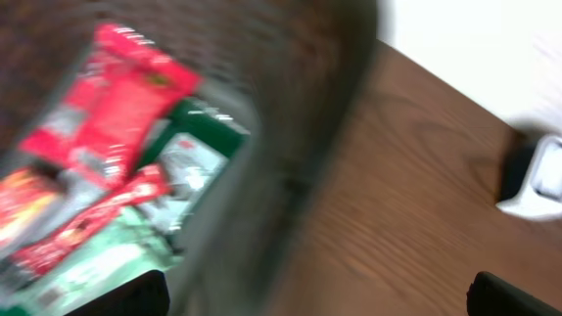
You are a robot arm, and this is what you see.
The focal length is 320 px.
> Can you tell me whether the red packet at x=109, y=96 is more than 18 cm from the gripper's fingertips in a straight line? Return JSON.
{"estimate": true}
> In the frame, is the green packet at x=191, y=156 right or left of the jaws? Return JSON.
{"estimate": "left"}
> Determine whether the red packet at x=109, y=96 is down or up from the green packet at x=191, y=156 in the image. Return JSON.
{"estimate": "up"}
